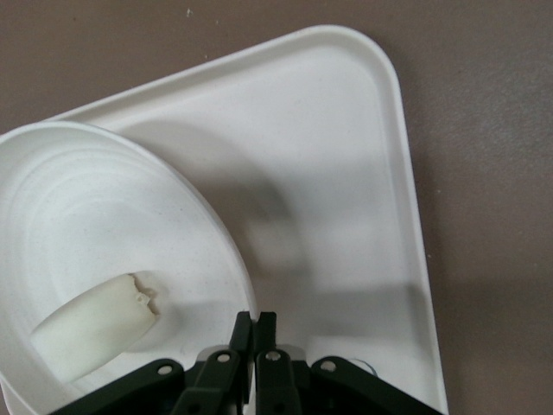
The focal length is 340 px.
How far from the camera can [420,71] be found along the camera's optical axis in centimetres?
14.5

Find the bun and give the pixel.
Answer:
(98, 325)

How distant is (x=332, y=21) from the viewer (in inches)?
6.07

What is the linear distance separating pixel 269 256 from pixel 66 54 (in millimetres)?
179

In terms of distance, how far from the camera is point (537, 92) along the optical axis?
13.3 cm

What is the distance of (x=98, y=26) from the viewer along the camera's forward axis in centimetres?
19.6

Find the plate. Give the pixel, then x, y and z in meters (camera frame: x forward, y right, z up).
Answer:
(207, 211), at (0.155, -0.033, -0.001)

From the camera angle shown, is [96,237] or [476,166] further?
[96,237]

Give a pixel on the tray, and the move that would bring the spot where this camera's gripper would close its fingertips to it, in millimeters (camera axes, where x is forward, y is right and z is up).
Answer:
(380, 189), offset (-10, 58, 69)

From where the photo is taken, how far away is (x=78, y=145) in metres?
0.16

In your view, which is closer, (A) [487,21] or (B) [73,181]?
(A) [487,21]

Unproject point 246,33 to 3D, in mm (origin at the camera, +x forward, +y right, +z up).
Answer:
(168, -16, 89)

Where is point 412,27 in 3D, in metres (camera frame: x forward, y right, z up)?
(0.144, 0.058, 0.079)

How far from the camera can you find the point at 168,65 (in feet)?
0.61

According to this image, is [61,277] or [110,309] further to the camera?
[61,277]

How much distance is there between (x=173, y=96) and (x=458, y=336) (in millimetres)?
189

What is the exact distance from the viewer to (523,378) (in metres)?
0.15

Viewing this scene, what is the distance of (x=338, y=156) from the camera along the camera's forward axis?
158 millimetres

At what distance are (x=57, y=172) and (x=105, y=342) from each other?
9.0cm

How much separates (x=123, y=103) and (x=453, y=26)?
17.2 centimetres
